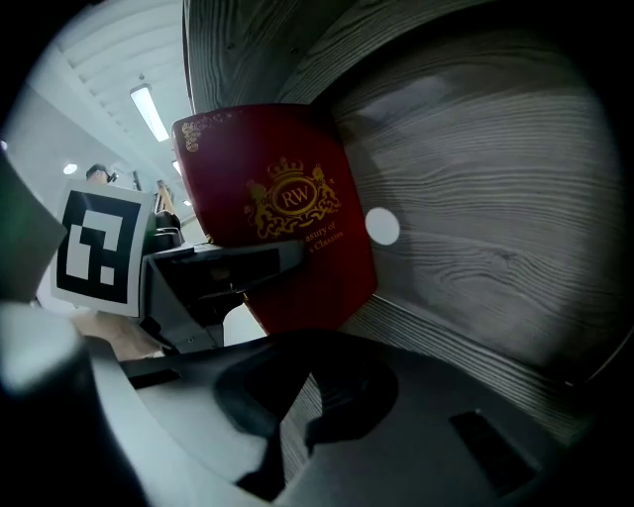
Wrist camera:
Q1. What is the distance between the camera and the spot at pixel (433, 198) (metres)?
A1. 0.108

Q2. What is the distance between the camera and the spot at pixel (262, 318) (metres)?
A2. 0.128

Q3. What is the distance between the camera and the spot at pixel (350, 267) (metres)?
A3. 0.182

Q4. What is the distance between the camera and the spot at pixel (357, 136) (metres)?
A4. 0.136

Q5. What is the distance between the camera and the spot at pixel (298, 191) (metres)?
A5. 0.132

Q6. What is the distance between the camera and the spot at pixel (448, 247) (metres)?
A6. 0.114

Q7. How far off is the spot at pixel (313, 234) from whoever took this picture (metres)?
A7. 0.148

